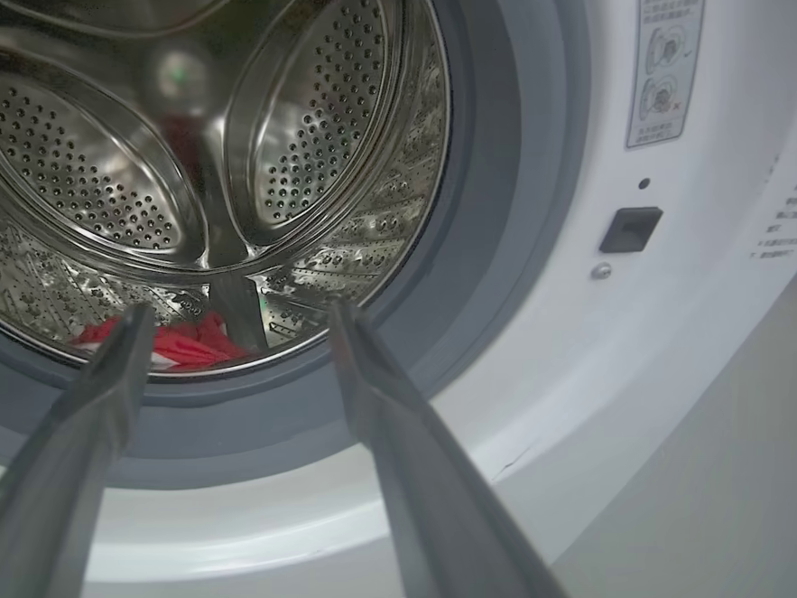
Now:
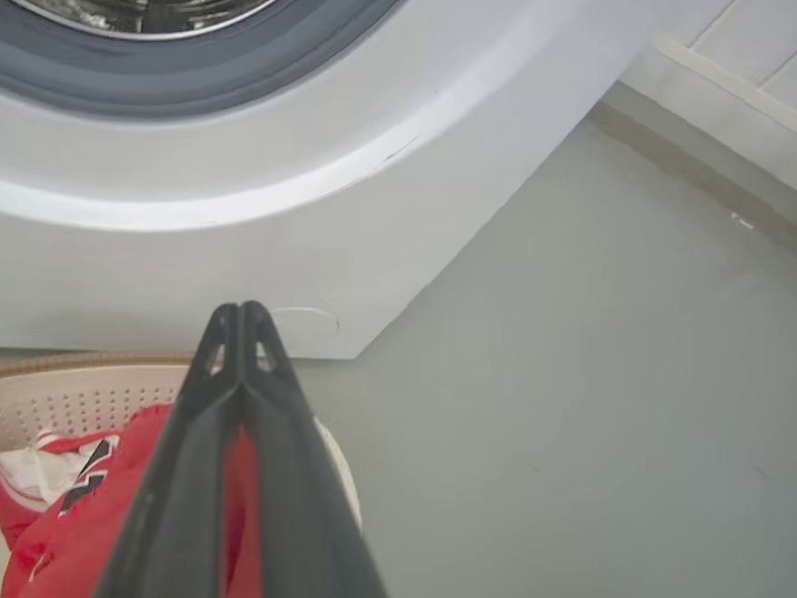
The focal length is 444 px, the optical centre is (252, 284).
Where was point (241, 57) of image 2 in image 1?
[332, 417]
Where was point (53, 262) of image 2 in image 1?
out of view
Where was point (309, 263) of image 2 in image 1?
hidden
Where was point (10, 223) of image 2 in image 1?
[117, 587]
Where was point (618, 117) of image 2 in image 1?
hidden
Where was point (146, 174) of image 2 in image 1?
[248, 515]
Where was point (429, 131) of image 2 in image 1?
[547, 439]
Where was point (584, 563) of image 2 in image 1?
out of view
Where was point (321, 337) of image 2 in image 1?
out of view
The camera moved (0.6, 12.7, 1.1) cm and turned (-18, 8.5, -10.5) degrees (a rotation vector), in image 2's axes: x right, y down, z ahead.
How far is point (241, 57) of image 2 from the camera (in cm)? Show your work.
Match in image 1: (332, 417)
Lens distortion: small
With the camera's turn undone = (332, 417) rotated by (18, -8.5, 10.5) degrees = (251, 279)
Shift in y = 279 − 57 = 222 px
Pixels from centre = 279 − 284 = -5 px
Depth = (focal length × move down − pixels from centre × move ahead) ÷ shift = (444 × 12.7 − (-5) × 1.1) ÷ 222 = (5638.8 − (-5.5)) ÷ 222 = 5644.3 ÷ 222 = 25.4 cm
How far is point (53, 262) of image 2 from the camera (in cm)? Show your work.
Match in image 1: out of view, so can't triangulate
Depth ≈ 34.8 cm
